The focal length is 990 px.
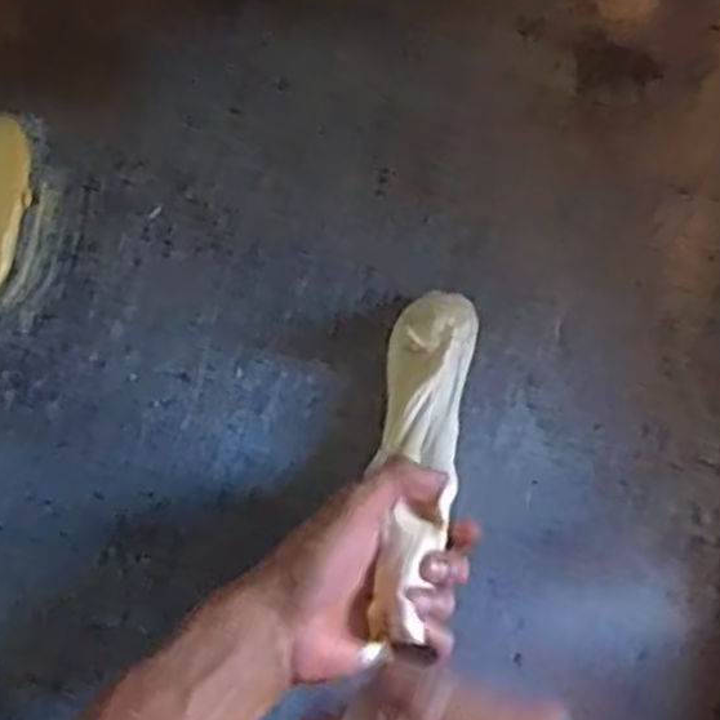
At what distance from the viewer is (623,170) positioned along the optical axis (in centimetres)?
61.9

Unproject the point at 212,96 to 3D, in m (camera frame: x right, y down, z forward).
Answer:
(-0.094, -0.167, 0.616)

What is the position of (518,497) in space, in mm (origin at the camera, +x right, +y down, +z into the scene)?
(87, 76, 565)

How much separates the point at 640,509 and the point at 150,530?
10.73 inches

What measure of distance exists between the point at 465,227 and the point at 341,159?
87 mm

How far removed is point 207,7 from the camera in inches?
25.23

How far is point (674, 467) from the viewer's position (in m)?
0.570

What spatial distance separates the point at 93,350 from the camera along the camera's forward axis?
0.569m

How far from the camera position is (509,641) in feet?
1.796

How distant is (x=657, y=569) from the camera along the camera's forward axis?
55.8 cm

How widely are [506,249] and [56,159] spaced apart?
28.1cm

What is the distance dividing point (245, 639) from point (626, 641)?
0.710 feet

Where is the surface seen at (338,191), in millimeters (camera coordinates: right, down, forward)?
(-14, -103, 603)

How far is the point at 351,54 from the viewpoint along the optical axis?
0.632 meters

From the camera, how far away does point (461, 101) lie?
24.61 inches

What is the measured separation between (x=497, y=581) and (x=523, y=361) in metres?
0.125

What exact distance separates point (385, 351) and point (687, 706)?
248 mm

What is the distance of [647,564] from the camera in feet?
1.834
